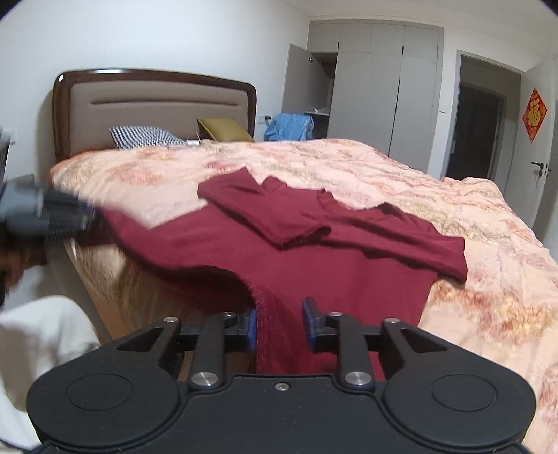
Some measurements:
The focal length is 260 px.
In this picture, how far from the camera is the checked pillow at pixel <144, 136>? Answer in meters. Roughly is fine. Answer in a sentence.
The depth is 1.2m.

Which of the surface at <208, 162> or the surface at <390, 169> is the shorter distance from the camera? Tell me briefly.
Looks like the surface at <208, 162>.

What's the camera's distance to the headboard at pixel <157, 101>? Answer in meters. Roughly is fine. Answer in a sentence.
The headboard at pixel <157, 101> sits about 1.5m away.

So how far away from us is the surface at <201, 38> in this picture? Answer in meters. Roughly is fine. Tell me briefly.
Looks like 1.7m.

